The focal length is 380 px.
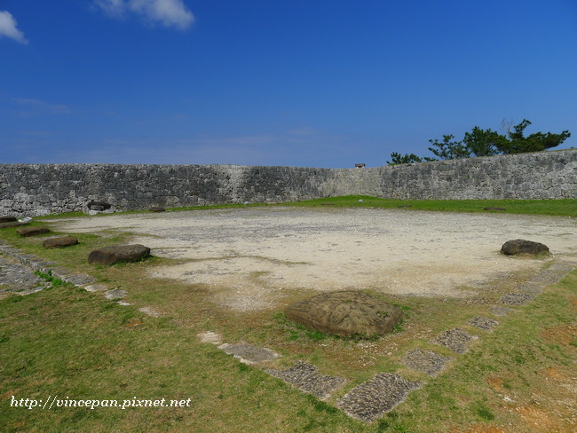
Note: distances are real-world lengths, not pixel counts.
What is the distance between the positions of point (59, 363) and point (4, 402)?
420 mm

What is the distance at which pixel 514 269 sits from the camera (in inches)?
188

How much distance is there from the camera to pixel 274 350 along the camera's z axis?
103 inches

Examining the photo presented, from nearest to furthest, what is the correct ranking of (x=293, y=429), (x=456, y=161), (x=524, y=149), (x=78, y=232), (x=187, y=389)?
(x=293, y=429)
(x=187, y=389)
(x=78, y=232)
(x=456, y=161)
(x=524, y=149)

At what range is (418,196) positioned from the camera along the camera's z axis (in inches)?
855

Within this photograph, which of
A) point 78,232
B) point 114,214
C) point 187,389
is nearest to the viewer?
point 187,389

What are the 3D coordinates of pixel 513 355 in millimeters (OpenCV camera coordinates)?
(1499, 925, 2504)

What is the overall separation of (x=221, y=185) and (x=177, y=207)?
9.16 feet

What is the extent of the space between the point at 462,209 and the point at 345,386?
1349 cm

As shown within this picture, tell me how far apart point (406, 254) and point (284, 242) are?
7.80ft

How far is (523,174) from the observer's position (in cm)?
1761

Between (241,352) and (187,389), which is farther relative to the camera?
(241,352)

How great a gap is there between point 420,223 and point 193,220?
7.13 m

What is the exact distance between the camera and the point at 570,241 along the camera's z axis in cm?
677

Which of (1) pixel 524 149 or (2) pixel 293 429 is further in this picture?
(1) pixel 524 149

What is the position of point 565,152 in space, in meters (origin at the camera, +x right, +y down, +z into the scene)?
(12.00, -2.79, 16.31)

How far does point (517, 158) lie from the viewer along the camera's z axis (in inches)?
703

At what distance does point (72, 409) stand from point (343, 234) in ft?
21.8

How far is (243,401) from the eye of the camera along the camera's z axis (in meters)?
2.03

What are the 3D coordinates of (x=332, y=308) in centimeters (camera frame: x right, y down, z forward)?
(35, 74, 301)

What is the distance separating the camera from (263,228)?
974cm

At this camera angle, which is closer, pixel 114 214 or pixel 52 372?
pixel 52 372

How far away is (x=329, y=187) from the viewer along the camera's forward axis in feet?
82.9
